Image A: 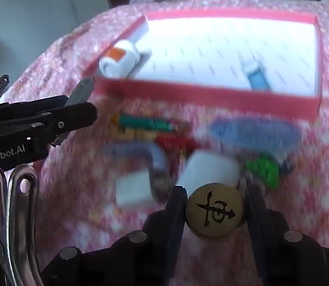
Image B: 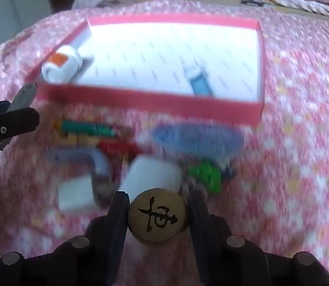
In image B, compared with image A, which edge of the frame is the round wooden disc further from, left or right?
right
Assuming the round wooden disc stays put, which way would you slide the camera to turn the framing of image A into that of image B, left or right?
right
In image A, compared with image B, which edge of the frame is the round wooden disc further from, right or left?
left
